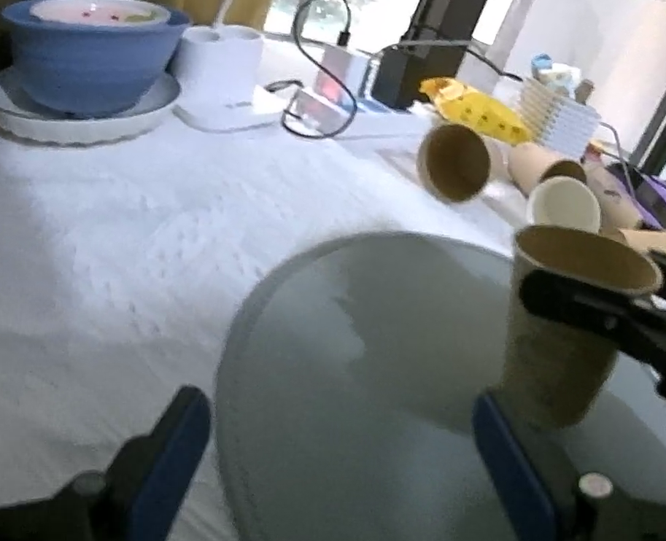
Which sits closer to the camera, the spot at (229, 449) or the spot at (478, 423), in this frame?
The spot at (478, 423).
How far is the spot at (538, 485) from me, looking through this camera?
Around 76 mm.
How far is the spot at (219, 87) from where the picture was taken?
Around 384 mm.
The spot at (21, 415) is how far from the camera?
Around 136 mm.
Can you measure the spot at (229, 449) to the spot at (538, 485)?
Around 118 mm.
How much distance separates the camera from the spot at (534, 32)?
Around 2082 mm.
